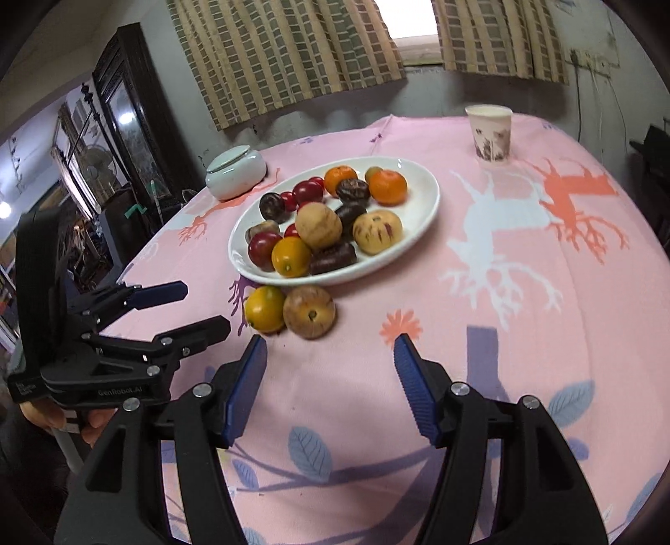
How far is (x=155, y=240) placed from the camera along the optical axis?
1.557 ft

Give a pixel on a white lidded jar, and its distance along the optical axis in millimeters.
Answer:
(235,172), 464 millimeters

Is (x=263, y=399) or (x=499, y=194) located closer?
(x=263, y=399)

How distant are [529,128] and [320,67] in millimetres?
700

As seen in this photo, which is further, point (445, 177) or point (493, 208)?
point (445, 177)

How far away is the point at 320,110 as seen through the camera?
950 mm

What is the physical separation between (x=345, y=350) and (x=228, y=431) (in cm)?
13.3

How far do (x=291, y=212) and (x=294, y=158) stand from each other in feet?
0.803

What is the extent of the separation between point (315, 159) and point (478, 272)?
403 mm

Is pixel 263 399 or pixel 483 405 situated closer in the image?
pixel 483 405

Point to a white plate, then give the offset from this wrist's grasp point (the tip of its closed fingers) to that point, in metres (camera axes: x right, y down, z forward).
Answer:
(421, 196), offset (0.101, -0.125, 0.146)

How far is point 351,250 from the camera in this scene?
0.716ft

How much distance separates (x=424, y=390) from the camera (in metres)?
0.079

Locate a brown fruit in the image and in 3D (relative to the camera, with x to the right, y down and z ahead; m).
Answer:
[308, 311], at (-0.018, 0.029, 0.193)

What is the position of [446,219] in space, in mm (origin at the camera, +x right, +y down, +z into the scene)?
(122, -58, 253)

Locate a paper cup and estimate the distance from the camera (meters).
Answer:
[490, 132], 0.262 meters

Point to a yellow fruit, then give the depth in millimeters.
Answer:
(264, 308), 202 millimeters

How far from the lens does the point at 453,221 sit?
0.247 meters

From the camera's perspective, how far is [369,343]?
0.187 m

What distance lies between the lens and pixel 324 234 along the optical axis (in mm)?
213

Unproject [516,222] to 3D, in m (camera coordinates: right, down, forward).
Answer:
(0.189, -0.052, 0.211)

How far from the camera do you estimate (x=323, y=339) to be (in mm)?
202
